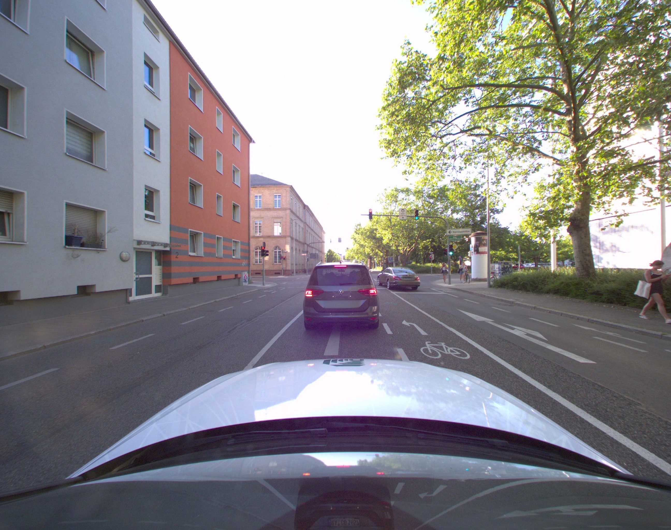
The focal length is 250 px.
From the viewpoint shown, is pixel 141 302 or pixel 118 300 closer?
pixel 118 300

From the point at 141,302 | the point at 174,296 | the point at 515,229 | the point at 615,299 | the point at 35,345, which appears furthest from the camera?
the point at 515,229

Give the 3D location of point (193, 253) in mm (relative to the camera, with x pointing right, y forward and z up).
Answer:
(-8310, 14255, 543)

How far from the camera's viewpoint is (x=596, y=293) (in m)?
9.24

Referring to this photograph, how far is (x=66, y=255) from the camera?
7.49m

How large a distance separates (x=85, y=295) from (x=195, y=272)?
5.52m

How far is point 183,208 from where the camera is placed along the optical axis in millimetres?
12884

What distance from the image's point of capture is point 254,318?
759 cm

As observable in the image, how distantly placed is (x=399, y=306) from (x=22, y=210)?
37.1 ft

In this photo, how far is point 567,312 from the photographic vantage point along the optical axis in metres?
7.95

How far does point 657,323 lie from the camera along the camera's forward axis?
20.7 ft

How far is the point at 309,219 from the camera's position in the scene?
56.4 m

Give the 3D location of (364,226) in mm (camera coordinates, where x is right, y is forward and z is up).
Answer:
(6756, 69011, 10013)

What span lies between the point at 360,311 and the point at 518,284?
473 inches

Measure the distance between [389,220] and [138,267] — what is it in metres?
38.2

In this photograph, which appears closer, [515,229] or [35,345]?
[35,345]

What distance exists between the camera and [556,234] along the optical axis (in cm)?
1356

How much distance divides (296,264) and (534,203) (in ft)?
113

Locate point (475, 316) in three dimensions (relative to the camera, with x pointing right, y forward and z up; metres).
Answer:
(4.11, 7.62, -1.57)

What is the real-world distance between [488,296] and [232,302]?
12.3 m

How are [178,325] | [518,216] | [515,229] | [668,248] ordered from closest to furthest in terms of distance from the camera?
1. [178,325]
2. [668,248]
3. [518,216]
4. [515,229]

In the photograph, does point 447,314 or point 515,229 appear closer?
point 447,314

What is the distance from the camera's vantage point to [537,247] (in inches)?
1689
